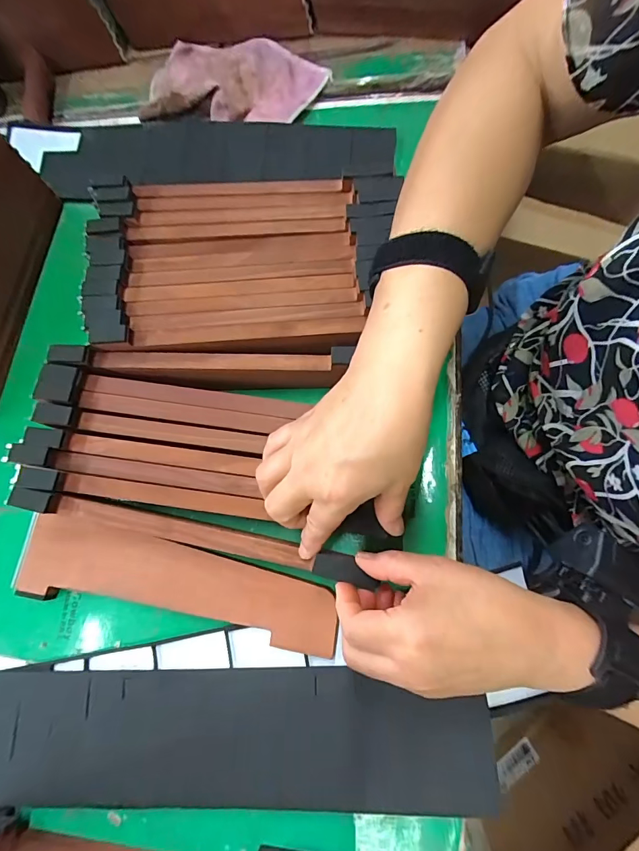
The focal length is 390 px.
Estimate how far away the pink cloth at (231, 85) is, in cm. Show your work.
Opposite edges: (152, 77), (329, 80)
Physical size: about 21.8 cm
Size in pixels = sqrt((329 - 152)^2 + (80 - 77)^2) = 177 px
Distance = focal length * physical size / size in pixels = 390 * 21.8 / 177 = 48.0 cm
